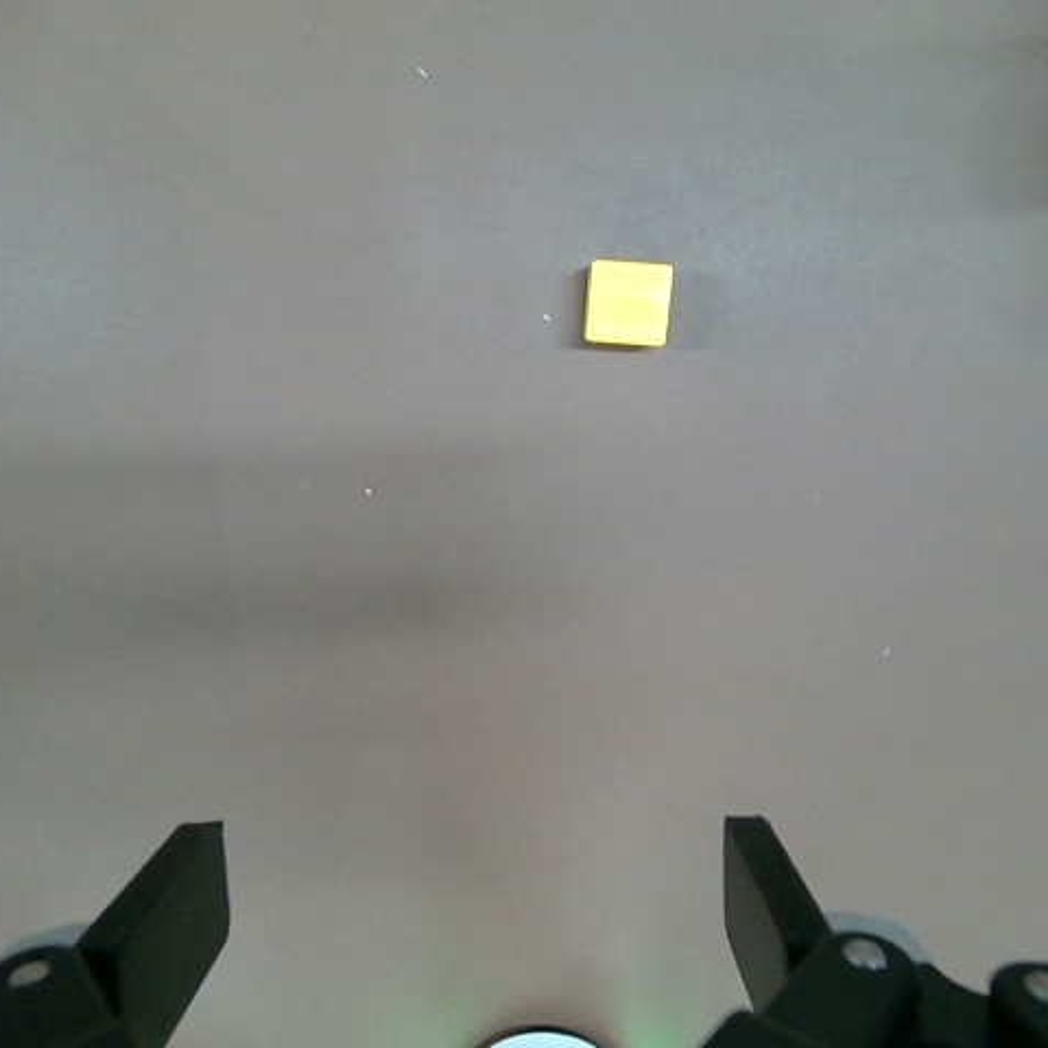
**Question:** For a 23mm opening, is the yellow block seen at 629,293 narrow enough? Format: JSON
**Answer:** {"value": false}

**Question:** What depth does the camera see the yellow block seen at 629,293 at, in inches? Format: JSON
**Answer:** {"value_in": 20.6}

